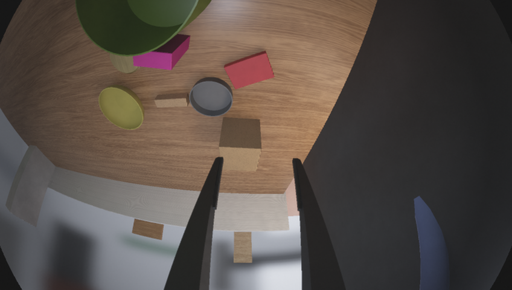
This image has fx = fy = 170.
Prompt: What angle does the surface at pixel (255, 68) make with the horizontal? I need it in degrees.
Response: 0 degrees

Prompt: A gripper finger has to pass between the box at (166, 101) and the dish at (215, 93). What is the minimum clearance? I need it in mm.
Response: 7 mm

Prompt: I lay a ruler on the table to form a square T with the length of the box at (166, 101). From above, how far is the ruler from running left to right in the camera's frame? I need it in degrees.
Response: 85 degrees

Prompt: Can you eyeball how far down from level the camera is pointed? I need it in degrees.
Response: 38 degrees

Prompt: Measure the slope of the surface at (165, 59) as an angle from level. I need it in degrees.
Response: 0 degrees

